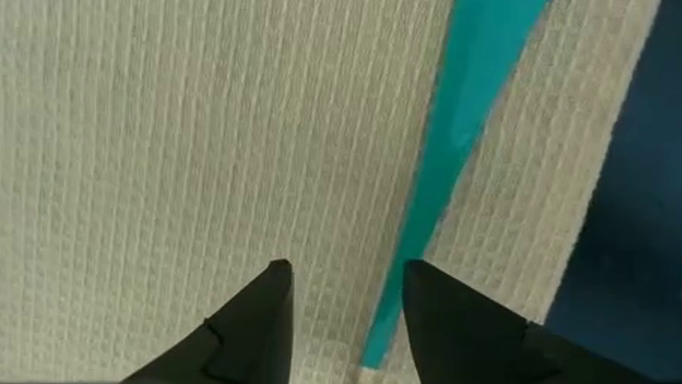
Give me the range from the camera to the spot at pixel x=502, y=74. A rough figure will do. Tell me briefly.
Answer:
Somewhere near 11 cm.
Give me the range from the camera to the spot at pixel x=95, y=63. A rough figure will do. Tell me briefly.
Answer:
Somewhere near 11 cm.
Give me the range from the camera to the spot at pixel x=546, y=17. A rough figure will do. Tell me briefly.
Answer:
Somewhere near 10 cm.
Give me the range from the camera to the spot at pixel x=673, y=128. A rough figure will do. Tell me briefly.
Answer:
Somewhere near 11 cm.
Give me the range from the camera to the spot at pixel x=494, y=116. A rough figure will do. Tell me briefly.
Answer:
Somewhere near 11 cm.
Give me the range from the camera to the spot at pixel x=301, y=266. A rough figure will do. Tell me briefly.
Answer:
Somewhere near 12 cm.
